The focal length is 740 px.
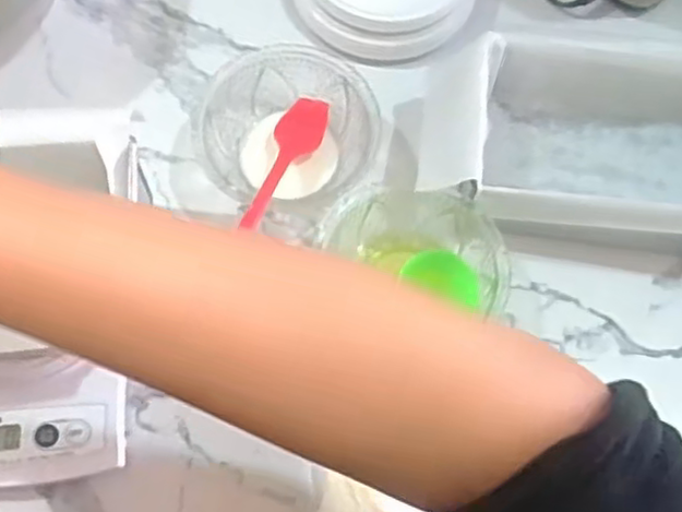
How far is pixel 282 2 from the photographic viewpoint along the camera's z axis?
0.590 m

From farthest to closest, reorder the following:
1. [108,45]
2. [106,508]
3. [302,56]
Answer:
[108,45], [302,56], [106,508]

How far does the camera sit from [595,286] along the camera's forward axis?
1.684ft

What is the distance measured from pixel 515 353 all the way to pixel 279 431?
74 millimetres

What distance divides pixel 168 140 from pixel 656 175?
1.154 ft

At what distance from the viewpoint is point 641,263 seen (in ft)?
1.696

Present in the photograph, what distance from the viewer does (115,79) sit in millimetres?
567

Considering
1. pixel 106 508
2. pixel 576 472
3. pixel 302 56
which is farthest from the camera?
pixel 302 56

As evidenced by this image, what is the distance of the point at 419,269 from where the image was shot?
1.558ft

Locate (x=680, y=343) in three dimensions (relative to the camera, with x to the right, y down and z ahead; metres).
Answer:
(0.230, 0.060, 0.500)

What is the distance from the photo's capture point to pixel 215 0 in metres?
0.593

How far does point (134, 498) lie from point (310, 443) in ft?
0.958

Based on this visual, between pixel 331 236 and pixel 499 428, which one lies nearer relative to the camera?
pixel 499 428

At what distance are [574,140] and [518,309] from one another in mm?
135

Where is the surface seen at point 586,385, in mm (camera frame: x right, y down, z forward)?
(73, 39, 219)

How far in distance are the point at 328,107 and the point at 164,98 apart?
127mm

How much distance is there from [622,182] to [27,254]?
449 millimetres

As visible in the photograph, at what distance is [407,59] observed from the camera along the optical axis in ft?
1.848

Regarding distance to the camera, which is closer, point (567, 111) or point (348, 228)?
point (348, 228)

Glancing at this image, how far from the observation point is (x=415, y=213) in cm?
51.3

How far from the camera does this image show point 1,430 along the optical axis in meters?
0.446

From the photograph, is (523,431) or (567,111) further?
(567,111)

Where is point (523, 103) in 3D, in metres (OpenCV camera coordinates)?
(0.129, -0.107, 0.534)
